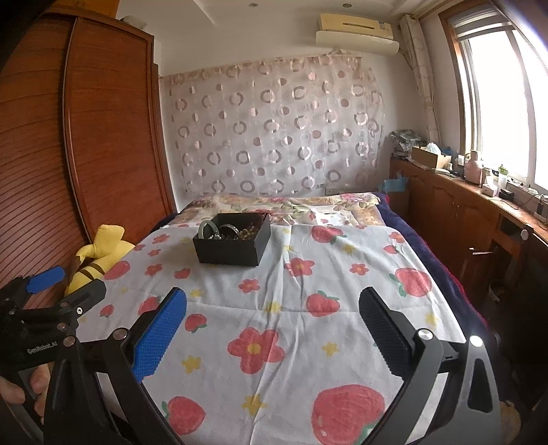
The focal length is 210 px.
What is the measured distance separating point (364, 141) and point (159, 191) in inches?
76.12

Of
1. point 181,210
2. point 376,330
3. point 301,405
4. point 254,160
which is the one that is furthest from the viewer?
point 181,210

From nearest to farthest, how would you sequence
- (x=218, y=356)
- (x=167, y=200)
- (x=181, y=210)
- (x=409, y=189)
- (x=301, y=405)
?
(x=301, y=405), (x=218, y=356), (x=167, y=200), (x=409, y=189), (x=181, y=210)

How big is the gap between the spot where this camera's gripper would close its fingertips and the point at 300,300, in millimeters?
187

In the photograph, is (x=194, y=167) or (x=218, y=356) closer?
(x=218, y=356)

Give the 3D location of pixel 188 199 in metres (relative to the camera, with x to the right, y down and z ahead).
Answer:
(-1.002, -0.377, 2.345)

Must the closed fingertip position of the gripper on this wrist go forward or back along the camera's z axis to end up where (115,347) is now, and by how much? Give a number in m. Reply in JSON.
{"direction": "back", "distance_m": 0.077}

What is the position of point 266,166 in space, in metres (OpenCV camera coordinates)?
(-0.070, -0.677, 2.129)

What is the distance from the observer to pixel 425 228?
4.650ft

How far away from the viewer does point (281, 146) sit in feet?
6.634

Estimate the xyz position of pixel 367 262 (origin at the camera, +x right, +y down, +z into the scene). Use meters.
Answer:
(0.175, 0.059, 0.361)

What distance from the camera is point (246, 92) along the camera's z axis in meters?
1.781

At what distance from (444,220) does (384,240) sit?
124.8cm

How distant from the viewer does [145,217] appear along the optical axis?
1.116 m

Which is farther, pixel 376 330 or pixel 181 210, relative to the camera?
pixel 181 210

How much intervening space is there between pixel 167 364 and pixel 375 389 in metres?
0.245

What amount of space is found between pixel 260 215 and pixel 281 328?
26.7 cm

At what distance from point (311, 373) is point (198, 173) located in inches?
91.81

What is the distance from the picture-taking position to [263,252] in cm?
42.2

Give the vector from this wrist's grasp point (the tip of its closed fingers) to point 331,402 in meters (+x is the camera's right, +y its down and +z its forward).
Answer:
(0.058, 0.137, 0.026)

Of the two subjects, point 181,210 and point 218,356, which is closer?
point 218,356

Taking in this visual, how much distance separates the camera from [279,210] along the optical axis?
1.370 meters

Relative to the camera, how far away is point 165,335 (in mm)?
81

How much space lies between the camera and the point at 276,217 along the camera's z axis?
1.247 metres

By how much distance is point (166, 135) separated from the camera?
199.6cm

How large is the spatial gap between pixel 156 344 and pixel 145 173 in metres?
1.342

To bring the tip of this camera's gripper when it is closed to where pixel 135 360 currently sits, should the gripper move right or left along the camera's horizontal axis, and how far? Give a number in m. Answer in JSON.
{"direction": "left", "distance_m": 0.052}
